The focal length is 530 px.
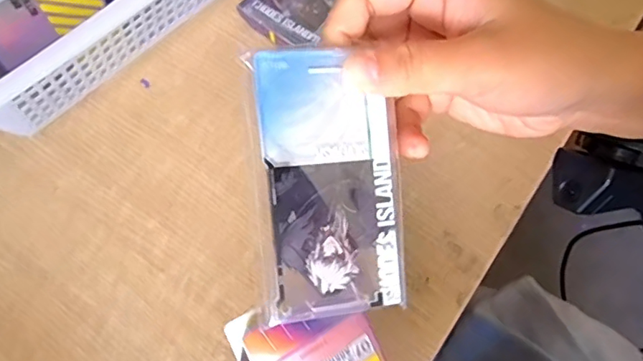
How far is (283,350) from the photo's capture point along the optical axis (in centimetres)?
24.1

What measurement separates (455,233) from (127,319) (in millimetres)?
254

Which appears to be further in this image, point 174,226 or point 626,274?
point 626,274

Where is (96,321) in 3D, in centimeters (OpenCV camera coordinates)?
(-16.1, 10.1, 37.6)

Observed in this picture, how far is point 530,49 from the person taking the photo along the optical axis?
189mm

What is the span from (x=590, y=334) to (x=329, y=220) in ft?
1.446

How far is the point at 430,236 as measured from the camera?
16.09 inches

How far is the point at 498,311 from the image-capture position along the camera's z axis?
1.850ft

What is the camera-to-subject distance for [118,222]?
0.403 metres

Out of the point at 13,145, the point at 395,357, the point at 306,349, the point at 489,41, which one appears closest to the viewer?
the point at 489,41

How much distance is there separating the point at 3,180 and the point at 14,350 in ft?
0.434

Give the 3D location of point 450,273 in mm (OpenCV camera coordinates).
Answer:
(98, 71, 398)

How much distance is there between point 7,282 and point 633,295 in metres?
1.202

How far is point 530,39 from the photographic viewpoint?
0.623 feet

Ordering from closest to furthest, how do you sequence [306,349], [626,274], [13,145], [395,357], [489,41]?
[489,41] → [306,349] → [395,357] → [13,145] → [626,274]

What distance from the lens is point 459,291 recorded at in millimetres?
395

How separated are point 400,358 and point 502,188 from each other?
163mm

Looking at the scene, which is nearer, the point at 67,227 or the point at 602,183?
the point at 602,183

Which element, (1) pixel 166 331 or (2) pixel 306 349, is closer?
(2) pixel 306 349

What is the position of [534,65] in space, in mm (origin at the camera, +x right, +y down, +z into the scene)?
(76, -41, 188)

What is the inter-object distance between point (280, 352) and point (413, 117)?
0.400 ft

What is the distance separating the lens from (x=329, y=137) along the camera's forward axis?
7.89 inches

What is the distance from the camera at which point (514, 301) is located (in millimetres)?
574
